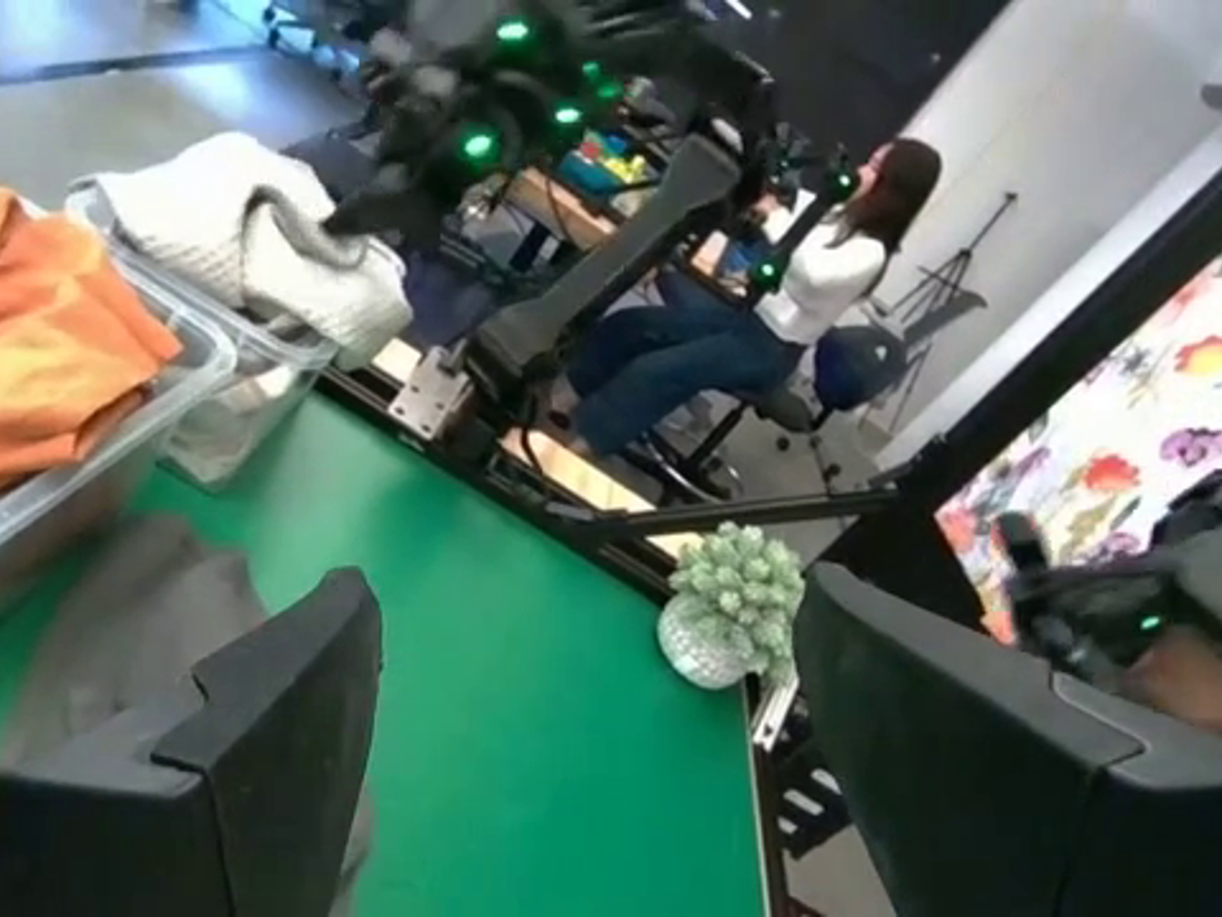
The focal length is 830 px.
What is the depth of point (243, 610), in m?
0.538
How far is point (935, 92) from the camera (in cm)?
384.3
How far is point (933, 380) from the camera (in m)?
4.209
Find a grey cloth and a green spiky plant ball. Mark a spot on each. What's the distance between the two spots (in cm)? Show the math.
Grey cloth: pixel (164, 599), depth ≈ 51.2 cm
Green spiky plant ball: pixel (737, 582), depth ≈ 81.2 cm
Offset in the image plane ≈ 44.0 cm
Depth offset = 81.2 − 51.2 = 30.0 cm
Total distance = √(offset in the image plane² + depth offset²) = √(44.0² + 30.0²) = 53.3 cm
